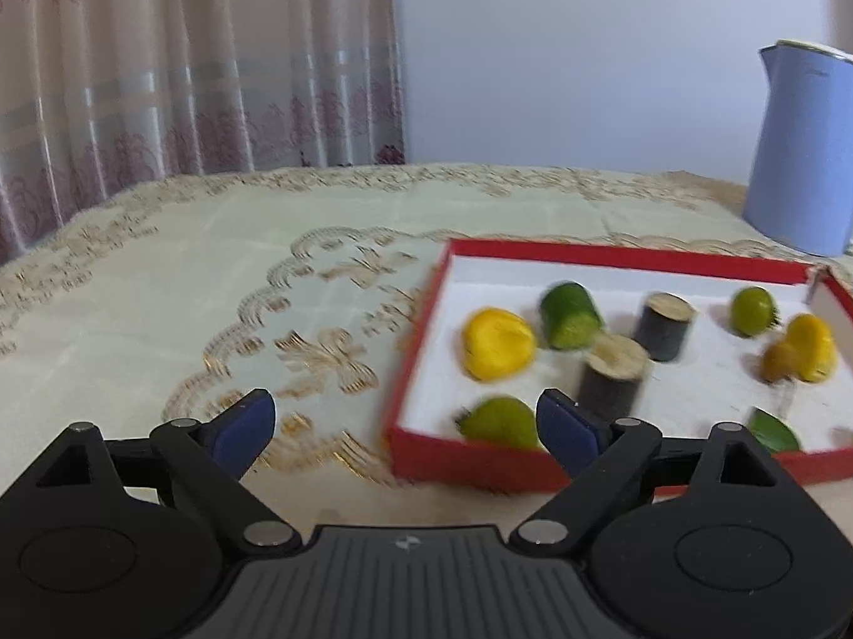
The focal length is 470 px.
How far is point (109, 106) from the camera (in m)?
0.71
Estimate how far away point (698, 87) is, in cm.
92.5
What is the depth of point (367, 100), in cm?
127.4
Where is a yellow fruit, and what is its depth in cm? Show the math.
Position in the image: (499, 340)
Endpoints: (496, 308), (502, 378)
Size in pixels = √((502 − 496)² + (378 − 308)²) = 70 px
Actual size ≈ 3.9 cm
Distance from the camera = focal length × actual size / size in pixels = 470 × 3.9 / 70 = 26.2 cm
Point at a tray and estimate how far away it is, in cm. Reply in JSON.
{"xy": [711, 385], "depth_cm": 22.7}
